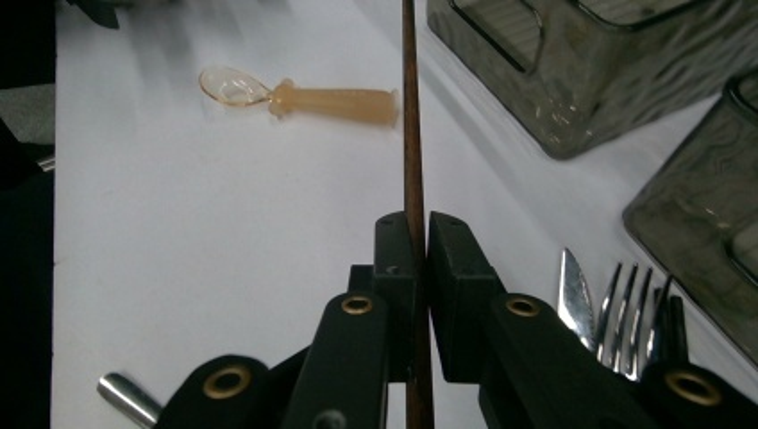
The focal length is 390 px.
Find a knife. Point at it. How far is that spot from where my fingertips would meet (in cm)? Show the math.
Where the fingertips would meet: pixel (409, 237), depth ≈ 11.2 cm
Knife: pixel (574, 306), depth ≈ 16.2 cm
Ahead = object depth − fingertip depth = 16.2 − 11.2 = 5.0 cm
Right of the fingertips ≈ 7.3 cm
Down from the fingertips ≈ 3.2 cm
Distance = √(ahead² + right² + down²) = √(5.0² + 7.3² + 3.2²) = 9.4 cm
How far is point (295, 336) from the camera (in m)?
0.170
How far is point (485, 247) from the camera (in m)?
0.182
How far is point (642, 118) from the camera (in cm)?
19.9
